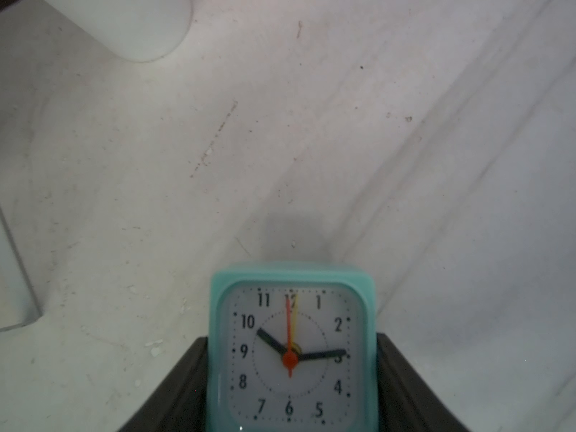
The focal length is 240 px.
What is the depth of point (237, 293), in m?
0.086
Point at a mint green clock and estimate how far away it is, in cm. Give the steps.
Location: (291, 318)
Endpoints: (208, 347), (376, 347)
Size in the image = 376 - 208 = 168 px
True size ≈ 5.7 cm
Distance = focal length * true size / size in the image = 240 * 5.7 / 168 = 8.1 cm
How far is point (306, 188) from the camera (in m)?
0.147
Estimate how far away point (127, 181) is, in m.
0.157
